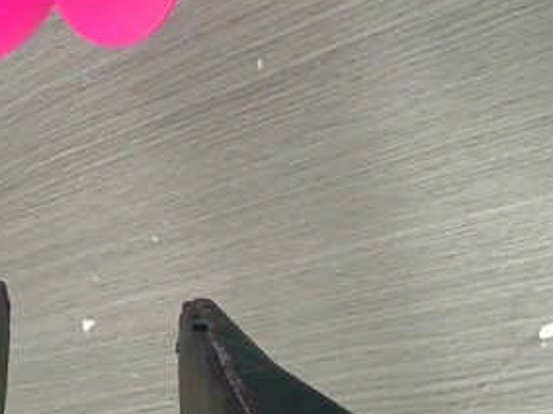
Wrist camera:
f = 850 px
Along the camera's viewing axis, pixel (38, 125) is four hundred thirty-three millimetres out.
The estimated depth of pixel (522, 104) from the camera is three hundred forty-nine millimetres.
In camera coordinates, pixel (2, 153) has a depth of four hundred forty-five millimetres.
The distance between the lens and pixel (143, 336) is four hundred thirty-eight millimetres.
